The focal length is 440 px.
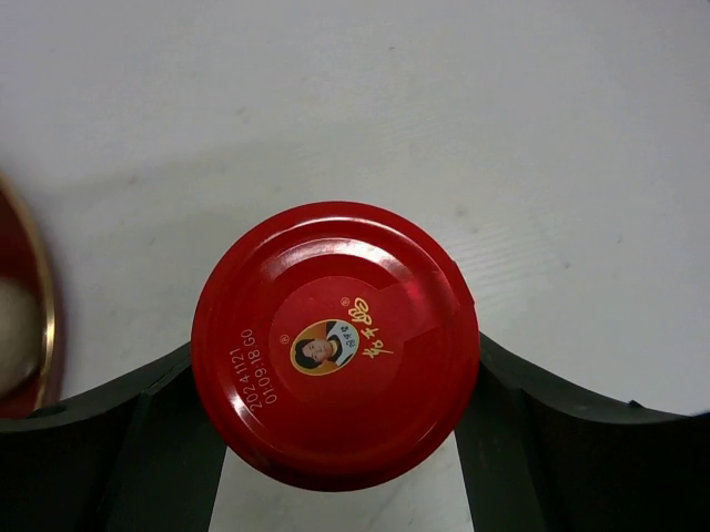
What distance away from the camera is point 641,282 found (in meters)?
0.25

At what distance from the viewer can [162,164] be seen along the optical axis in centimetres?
25.8

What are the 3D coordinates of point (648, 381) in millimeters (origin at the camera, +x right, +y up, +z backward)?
(156, -60, -231)

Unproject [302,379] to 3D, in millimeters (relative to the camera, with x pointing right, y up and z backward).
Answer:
(-11, -23, -90)

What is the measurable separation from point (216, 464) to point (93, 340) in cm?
14.9

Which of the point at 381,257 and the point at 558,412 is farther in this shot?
the point at 381,257

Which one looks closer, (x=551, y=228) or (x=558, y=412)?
(x=558, y=412)

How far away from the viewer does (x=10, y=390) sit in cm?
20.5

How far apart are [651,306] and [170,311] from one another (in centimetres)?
26.7

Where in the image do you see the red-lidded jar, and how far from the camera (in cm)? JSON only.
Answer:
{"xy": [335, 344], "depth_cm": 9.3}

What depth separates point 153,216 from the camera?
24.8 cm

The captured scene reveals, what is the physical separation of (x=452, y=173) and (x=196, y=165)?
5.99 inches

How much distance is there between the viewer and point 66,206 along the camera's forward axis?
0.815 ft

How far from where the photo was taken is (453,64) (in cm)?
28.3

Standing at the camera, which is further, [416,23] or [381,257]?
[416,23]

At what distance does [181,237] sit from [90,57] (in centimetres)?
14.2

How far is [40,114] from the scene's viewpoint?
26.4 centimetres

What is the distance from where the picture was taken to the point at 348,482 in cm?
8.6
